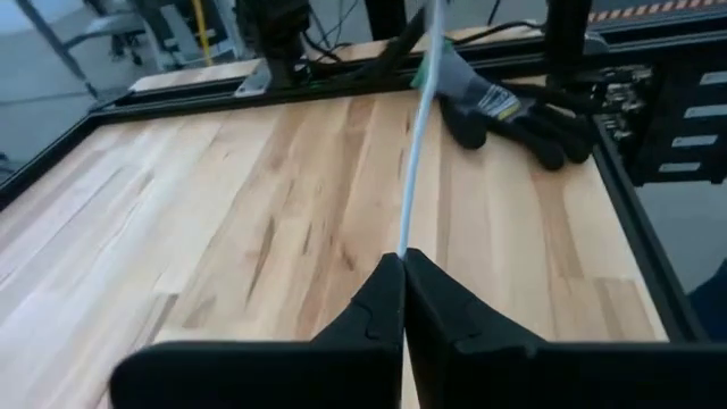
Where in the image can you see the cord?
(406, 241)

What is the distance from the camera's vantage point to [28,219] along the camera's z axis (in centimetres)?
45.8

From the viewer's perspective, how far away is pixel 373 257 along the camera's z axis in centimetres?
30.7

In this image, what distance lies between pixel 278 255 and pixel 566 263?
0.767ft

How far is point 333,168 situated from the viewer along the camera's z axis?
40.4cm

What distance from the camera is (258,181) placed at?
0.417m

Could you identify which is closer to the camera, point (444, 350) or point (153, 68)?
point (444, 350)

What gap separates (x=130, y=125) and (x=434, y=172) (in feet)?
1.719

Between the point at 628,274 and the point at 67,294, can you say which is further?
the point at 67,294

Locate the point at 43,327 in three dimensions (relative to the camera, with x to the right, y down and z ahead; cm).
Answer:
(-28.9, 10.7, 32.6)

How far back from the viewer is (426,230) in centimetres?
31.7

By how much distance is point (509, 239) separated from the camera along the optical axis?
0.293 meters

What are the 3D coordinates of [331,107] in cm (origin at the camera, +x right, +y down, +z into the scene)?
(-4.8, -13.7, 50.2)

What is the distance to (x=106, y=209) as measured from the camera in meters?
0.439

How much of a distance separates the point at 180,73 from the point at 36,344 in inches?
22.34

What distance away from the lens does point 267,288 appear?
307 mm

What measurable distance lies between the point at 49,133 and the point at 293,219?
3157 millimetres

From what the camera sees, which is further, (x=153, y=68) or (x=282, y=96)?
(x=153, y=68)
